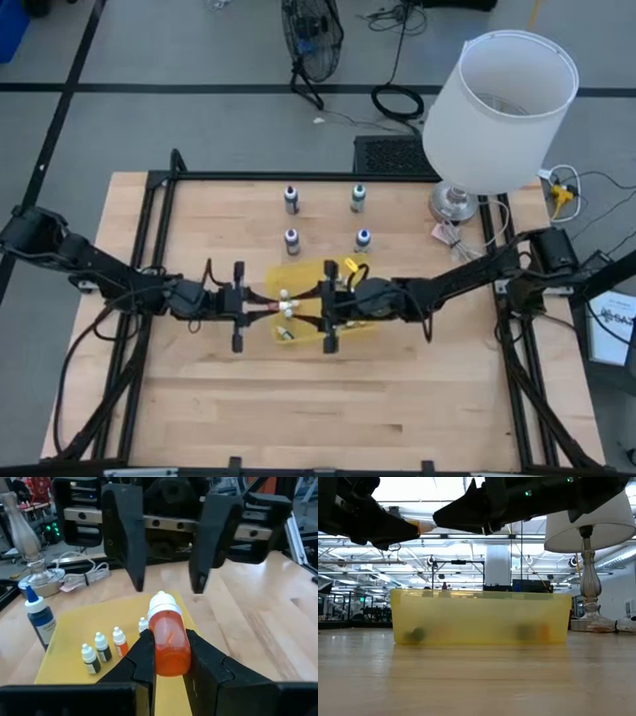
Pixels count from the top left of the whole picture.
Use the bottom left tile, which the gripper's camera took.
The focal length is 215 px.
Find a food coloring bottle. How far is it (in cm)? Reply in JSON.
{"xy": [169, 636], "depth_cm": 9.3}
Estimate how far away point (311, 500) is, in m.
3.478
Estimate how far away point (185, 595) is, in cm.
45.5
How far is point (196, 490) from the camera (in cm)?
17.0
